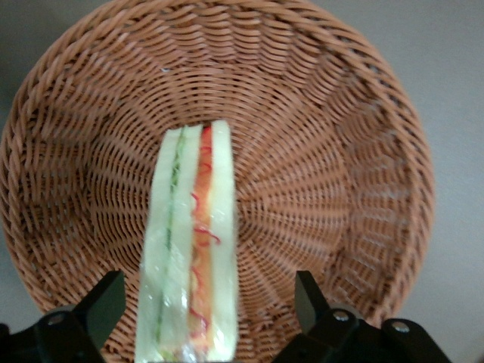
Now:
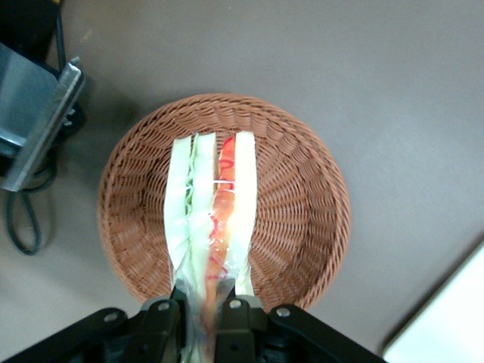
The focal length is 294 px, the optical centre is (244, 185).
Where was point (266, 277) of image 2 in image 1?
[282, 301]
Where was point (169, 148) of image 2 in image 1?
[125, 97]
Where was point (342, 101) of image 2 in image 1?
[405, 18]
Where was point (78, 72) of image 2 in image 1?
out of view
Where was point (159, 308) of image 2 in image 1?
on the gripper
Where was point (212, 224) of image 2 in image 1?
moved
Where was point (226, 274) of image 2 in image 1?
moved
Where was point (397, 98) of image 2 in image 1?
out of view
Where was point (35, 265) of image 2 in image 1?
out of view
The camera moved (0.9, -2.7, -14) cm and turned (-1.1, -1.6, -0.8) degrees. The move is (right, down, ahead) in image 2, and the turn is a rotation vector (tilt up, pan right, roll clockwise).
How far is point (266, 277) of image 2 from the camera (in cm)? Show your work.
Same point in image 1: (282, 301)
Lens distortion: small
With the camera's turn undone = (282, 301) rotated by (1.1, 1.6, 0.8) degrees = (288, 296)
Parallax in x = 288 - 266 = 22 px
Pixels from centre = 288 - 244 = 44 px
Depth = (focal length × move right - pixels from centre × move ahead) / parallax = (294 × 0.9 - 44 × (-14)) / 22 = (264.6 - (-616)) / 22 = 880.6 / 22 = 40.0 cm
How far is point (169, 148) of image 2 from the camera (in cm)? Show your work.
Same point in image 1: (125, 97)
Lens distortion: small
With the camera's turn undone = (125, 97) rotated by (1.1, 1.6, 0.8) degrees = (135, 90)
Parallax in y = 90 - 148 = -58 px
Pixels from centre = 90 - 185 = -95 px
Depth = (focal length × move down - pixels from centre × move ahead) / parallax = (294 × (-2.7) - (-95) × (-14)) / (-58) = (-793.8 - 1330) / (-58) = -2123.8 / (-58) = 36.6 cm
